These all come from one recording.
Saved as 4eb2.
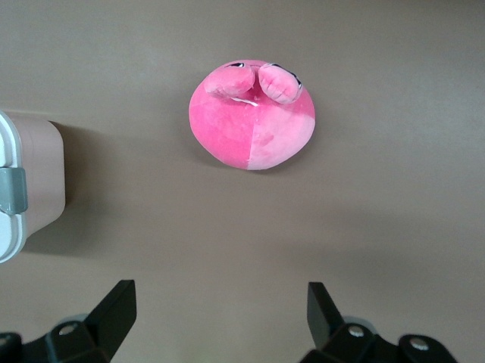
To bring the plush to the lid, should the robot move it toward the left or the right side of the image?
left
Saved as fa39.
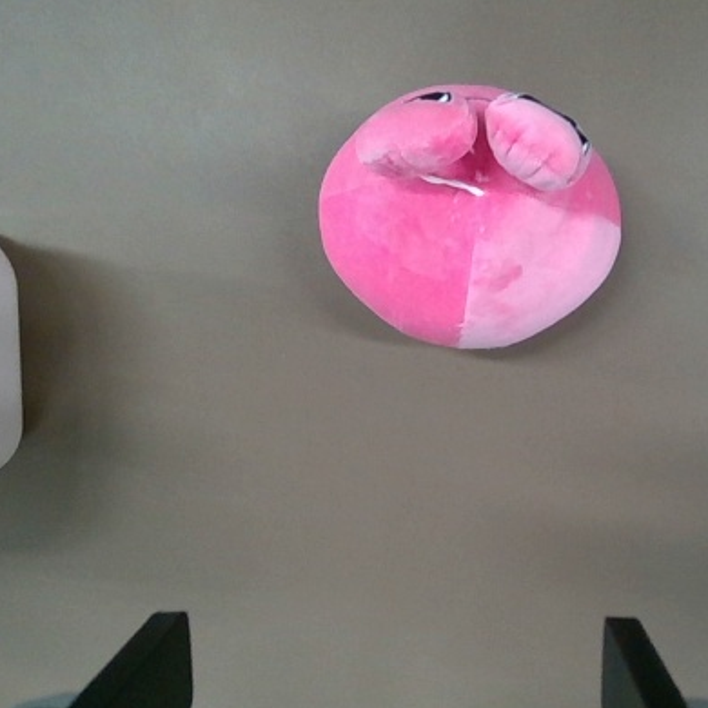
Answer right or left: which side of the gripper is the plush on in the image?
right
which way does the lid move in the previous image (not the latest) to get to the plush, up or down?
up
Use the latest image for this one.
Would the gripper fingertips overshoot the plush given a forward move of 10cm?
no
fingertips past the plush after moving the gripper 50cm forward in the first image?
yes
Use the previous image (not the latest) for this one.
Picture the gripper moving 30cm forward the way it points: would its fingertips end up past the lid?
yes
